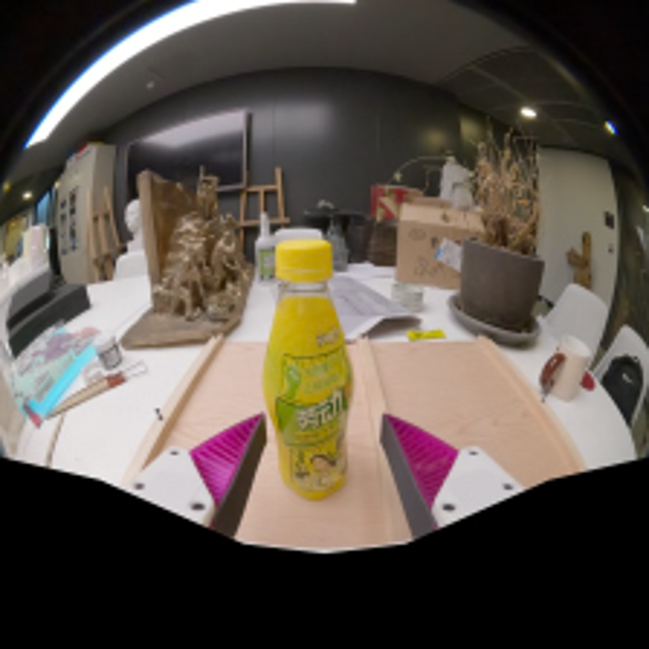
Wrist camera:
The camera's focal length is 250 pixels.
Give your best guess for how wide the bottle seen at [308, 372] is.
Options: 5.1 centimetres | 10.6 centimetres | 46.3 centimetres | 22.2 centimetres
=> 5.1 centimetres
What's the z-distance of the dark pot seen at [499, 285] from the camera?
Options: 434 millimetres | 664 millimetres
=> 434 millimetres
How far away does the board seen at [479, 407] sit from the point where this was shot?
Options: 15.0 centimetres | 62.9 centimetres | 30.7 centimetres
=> 30.7 centimetres
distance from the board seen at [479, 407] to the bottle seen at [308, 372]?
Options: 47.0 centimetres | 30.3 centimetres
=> 30.3 centimetres
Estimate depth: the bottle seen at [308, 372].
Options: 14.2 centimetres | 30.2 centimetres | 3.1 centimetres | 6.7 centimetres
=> 14.2 centimetres
